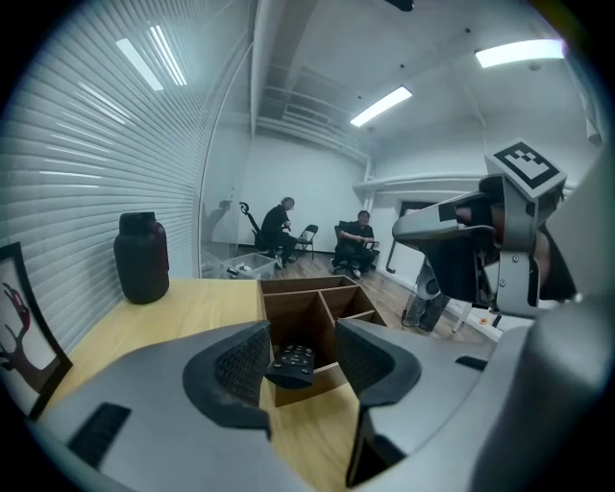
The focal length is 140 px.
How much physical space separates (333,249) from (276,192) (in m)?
1.94

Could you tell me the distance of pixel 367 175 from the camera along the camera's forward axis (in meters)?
3.11

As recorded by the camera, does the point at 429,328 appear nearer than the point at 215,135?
No

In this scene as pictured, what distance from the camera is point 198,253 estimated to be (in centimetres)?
82.4

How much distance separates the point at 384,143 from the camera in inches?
108.47

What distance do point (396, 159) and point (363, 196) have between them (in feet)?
3.99

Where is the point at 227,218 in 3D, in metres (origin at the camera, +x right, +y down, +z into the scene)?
(-0.975, -0.356, 1.638)

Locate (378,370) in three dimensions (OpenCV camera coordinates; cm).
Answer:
(4.0, 6.9, 6.2)

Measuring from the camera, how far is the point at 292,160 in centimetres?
280.7

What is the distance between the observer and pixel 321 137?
2.63 meters

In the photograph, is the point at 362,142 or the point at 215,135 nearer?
the point at 215,135

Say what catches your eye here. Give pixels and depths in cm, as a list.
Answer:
- remote control [291,362]: 12.5 cm

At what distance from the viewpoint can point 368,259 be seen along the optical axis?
275.1 centimetres

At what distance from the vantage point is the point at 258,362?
0.08 metres

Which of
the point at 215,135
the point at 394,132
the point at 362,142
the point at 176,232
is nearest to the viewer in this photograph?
the point at 176,232

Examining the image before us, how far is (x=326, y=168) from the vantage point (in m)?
3.08

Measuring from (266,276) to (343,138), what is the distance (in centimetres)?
320.4

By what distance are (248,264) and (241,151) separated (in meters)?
1.61
